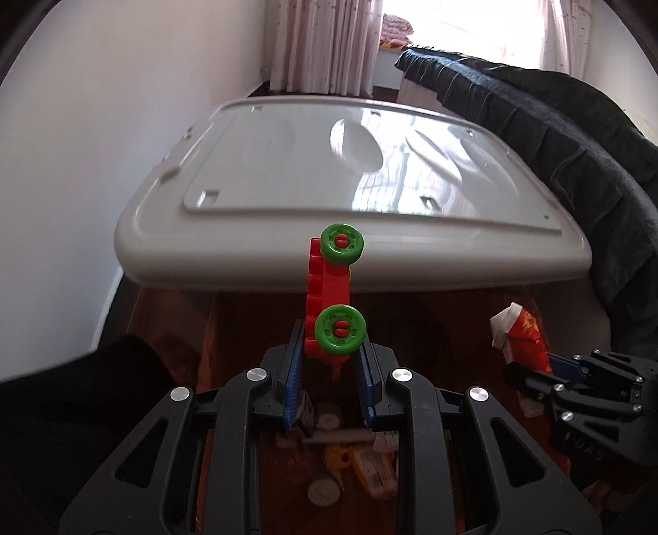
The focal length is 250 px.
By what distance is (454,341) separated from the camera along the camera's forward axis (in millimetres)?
272

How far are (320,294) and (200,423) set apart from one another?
71 millimetres

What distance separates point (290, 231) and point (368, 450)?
1.241ft

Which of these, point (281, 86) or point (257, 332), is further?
point (281, 86)

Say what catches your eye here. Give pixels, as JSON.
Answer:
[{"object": "dark blanket", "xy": [555, 136]}, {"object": "white wall", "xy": [82, 165]}]

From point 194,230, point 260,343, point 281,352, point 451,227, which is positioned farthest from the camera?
point 260,343

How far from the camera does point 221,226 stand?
200mm

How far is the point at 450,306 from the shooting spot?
0.789 feet

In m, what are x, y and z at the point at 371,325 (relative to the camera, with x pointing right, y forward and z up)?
(0.041, 0.256, -0.060)

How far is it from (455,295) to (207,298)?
0.24 m

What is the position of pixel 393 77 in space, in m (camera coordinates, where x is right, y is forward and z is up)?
(0.523, 1.628, 1.589)

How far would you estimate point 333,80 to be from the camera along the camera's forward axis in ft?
5.12

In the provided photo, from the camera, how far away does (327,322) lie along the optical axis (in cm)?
9.2

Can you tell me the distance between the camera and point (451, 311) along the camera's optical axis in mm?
245

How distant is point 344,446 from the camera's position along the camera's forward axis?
0.35 m

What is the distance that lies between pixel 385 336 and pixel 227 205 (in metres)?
0.21

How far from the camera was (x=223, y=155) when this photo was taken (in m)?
0.28

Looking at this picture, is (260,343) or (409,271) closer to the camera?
(409,271)
